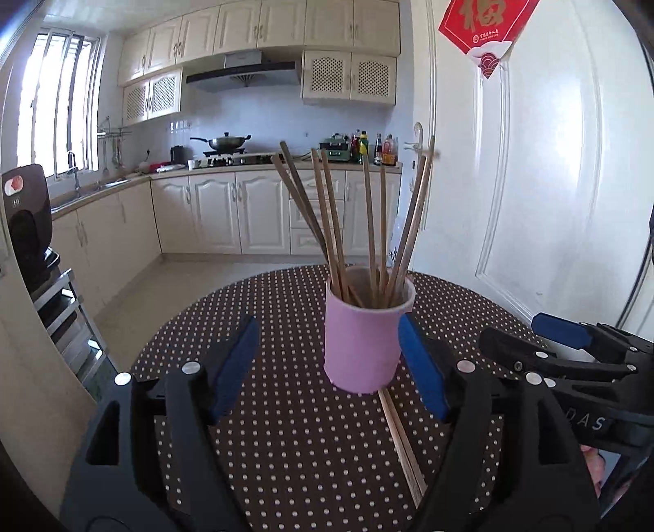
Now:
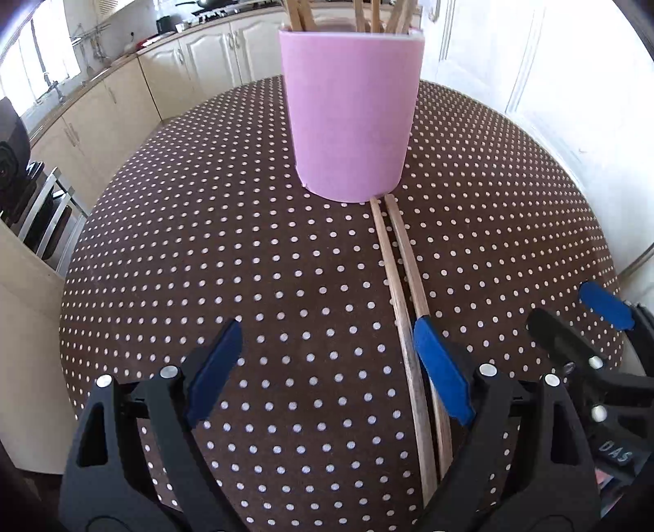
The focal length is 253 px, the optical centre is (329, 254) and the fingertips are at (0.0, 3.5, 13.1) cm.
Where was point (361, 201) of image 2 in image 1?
[371, 392]
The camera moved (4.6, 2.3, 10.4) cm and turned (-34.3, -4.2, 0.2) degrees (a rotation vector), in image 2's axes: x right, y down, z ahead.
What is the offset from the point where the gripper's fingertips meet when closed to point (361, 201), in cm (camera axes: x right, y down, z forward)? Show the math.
In image 1: (371, 392)
Lens distortion: too large to triangulate
Depth by eye ≈ 16.4 cm
Right of the camera = (x − centre x) × depth ÷ focal length = (361 − 329) × 16.4 ÷ 253 = 2.1 cm
Down from the camera = (y − centre y) × depth ÷ focal length = (201 − 254) × 16.4 ÷ 253 = -3.4 cm
Offset = (right, down, depth) − fingertips = (2.1, -3.4, 16.4) − (0.0, 3.5, 13.1) = (2.1, -6.9, 3.3) cm
Is that point where the fingertips would close? no
